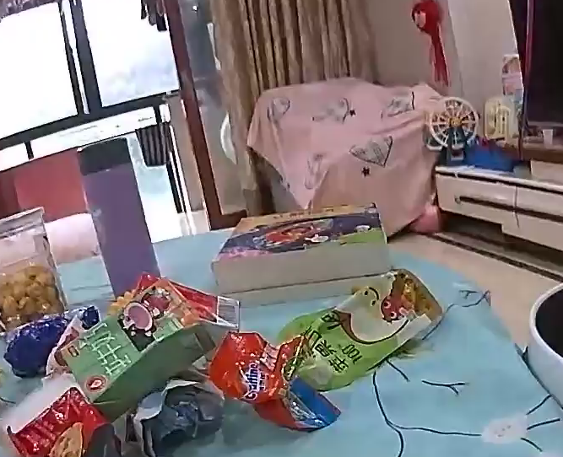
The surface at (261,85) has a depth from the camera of 9.6 ft.
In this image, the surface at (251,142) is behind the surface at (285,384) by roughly 8.5 ft.
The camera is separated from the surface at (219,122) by 10.0 ft.
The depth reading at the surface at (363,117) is 8.0 ft.
